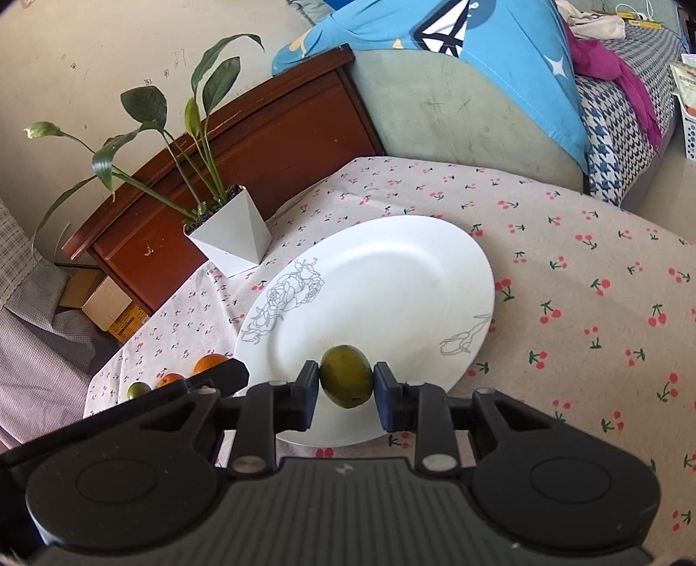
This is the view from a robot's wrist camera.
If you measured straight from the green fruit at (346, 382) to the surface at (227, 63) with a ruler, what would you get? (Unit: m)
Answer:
around 0.409 meters
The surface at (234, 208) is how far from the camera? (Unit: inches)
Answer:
around 13.5 inches
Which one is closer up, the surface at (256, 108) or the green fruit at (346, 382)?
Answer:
the green fruit at (346, 382)
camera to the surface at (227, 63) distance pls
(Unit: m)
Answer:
around 0.320 meters
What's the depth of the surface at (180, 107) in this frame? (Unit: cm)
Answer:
around 62.7 centimeters
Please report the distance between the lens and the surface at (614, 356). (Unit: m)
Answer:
around 0.128 meters
